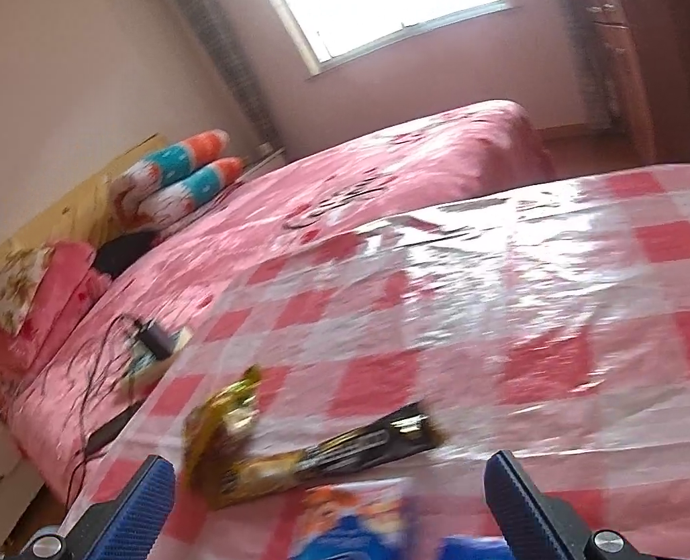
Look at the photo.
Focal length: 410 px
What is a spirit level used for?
It is used to check whether a surface is level or upright.
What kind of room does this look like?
It looks like a bedroom, with a bed near a window.
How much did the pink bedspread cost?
I can't tell what it cost from a photo.
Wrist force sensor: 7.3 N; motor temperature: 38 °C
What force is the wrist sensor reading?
7.3 N
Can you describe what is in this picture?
Two gripper fingers reach over a checked cover with a few shiny packets on it, and behind it are a pink bedspread, pillows and a bright window.
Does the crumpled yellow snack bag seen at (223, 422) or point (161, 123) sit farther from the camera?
point (161, 123)
